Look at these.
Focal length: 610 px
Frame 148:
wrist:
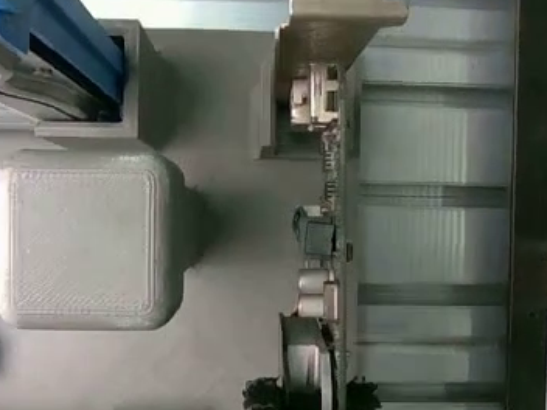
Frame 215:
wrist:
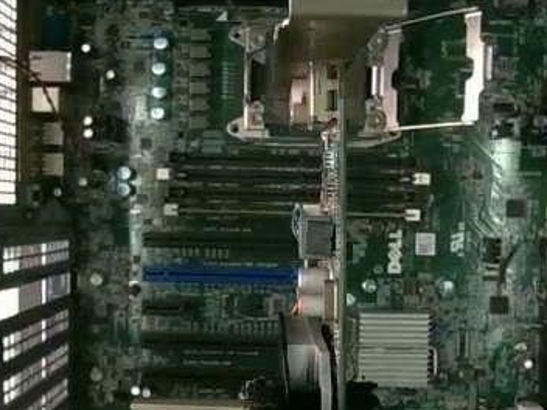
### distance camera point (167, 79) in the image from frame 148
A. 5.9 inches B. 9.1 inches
B

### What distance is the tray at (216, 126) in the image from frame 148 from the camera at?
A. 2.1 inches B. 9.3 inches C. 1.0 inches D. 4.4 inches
B

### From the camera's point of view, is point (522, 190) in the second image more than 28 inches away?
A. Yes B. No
B

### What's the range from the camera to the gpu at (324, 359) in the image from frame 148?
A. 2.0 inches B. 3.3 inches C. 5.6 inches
C

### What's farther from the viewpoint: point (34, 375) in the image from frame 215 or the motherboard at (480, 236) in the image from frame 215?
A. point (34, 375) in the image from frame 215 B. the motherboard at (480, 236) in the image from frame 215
B

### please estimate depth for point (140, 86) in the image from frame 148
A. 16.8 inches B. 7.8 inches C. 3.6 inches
B

